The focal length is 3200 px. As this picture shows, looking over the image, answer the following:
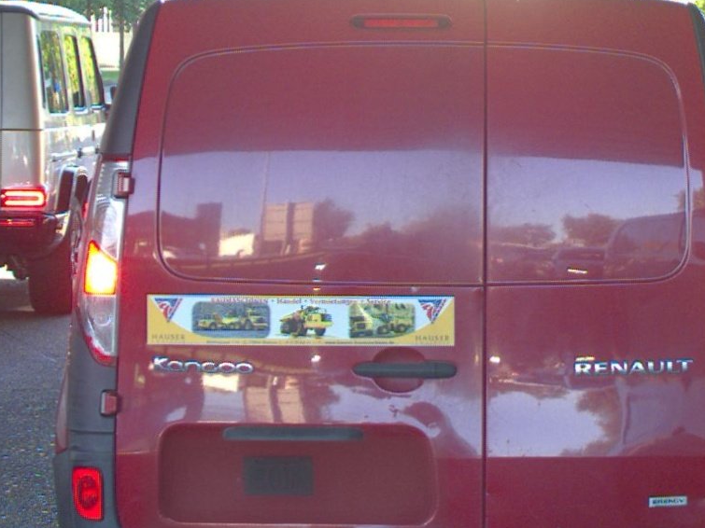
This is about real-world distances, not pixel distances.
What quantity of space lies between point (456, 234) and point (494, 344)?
10.4 inches

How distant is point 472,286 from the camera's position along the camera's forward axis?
7.28 m

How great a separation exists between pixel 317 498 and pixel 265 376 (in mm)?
301

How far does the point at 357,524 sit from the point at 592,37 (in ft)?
4.04

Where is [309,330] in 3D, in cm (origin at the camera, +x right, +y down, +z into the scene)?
(-10, 15, 729)

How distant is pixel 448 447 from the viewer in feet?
23.8

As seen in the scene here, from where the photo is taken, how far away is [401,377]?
287 inches

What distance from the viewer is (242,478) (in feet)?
24.0

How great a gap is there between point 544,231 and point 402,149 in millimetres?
373

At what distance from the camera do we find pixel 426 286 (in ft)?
24.0

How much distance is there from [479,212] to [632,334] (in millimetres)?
449

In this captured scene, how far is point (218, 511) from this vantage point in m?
7.35

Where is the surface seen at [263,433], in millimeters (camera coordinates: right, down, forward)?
(-200, 382, 7292)

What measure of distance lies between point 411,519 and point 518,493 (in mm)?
249

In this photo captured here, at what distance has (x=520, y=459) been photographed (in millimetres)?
7276

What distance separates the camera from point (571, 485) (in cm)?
726

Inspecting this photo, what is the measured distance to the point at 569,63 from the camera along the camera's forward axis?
734cm

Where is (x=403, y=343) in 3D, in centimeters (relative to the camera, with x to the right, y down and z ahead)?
(12, 18, 731)
